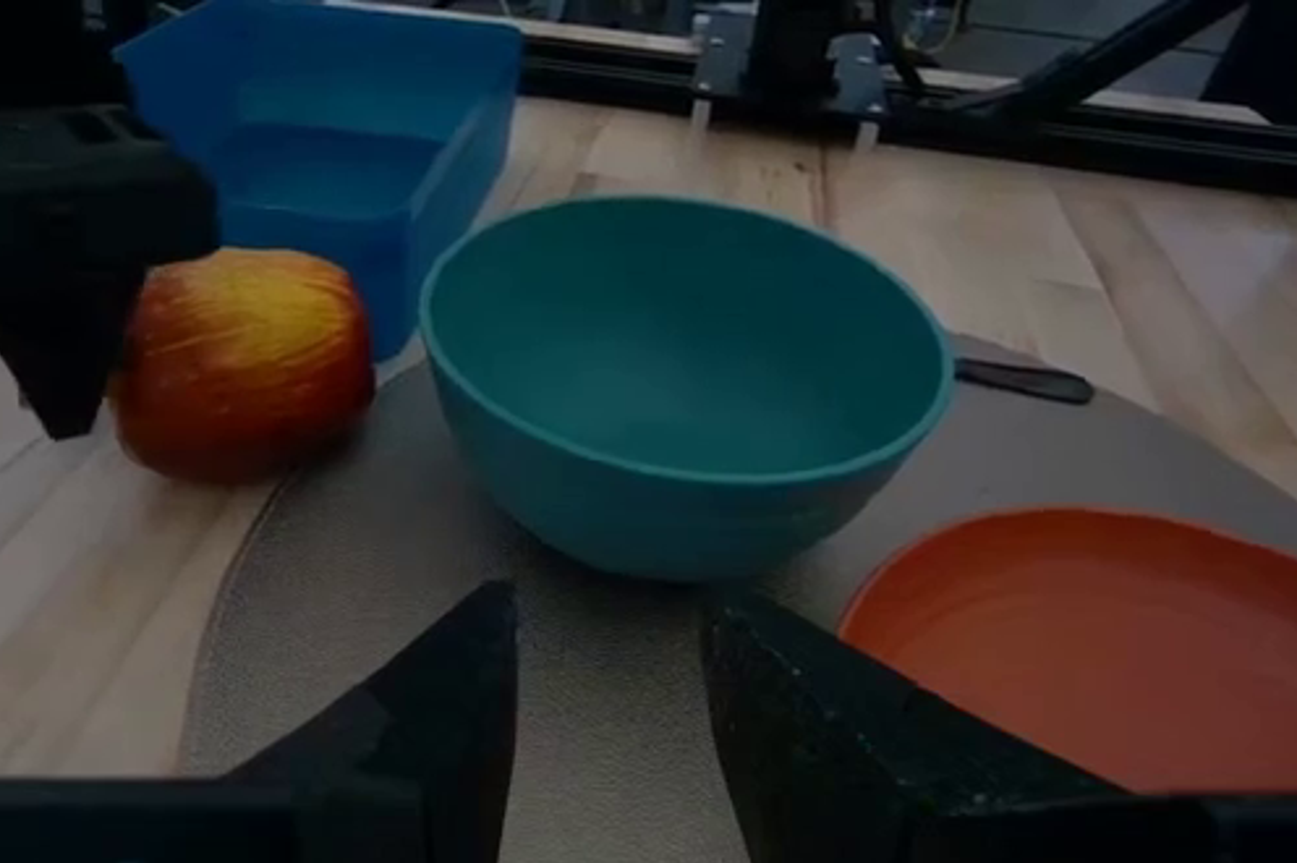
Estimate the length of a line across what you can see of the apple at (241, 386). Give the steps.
Physical span: about 7.2 cm
Edges: (241, 249), (241, 482)
Span in pixels = 482 - 249 = 233 px
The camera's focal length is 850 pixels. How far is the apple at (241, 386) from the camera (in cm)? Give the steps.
Distance from the camera = focal length * physical span / span in pixels = 850 * 7.2 / 233 = 26.3 cm
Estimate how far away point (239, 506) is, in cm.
27.1
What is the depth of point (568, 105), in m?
0.572
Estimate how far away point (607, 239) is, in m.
0.295
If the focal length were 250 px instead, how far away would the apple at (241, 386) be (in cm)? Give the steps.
Distance from the camera = focal length * physical span / span in pixels = 250 * 7.2 / 233 = 7.7 cm
